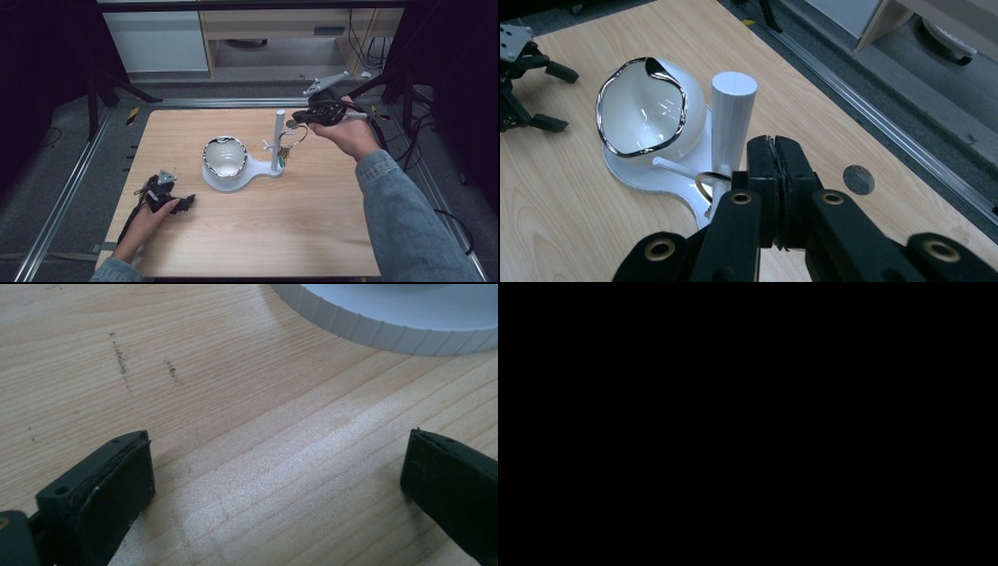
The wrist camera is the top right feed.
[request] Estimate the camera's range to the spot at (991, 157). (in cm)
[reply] 121.7 cm.
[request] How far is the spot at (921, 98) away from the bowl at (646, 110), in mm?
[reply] 1477 mm.
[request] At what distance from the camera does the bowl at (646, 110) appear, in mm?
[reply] 360 mm.
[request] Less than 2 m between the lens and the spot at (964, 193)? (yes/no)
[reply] Yes.
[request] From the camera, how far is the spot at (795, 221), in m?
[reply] 0.080 m.
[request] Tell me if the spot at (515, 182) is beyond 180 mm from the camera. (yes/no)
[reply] Yes.
